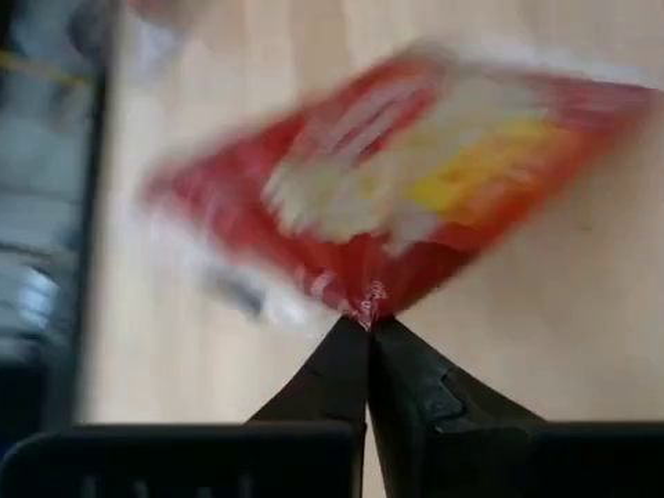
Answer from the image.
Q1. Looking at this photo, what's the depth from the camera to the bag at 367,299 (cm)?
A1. 11.1 cm.

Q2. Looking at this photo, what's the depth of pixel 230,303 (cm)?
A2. 28.2 cm.

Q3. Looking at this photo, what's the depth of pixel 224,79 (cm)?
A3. 35.0 cm.

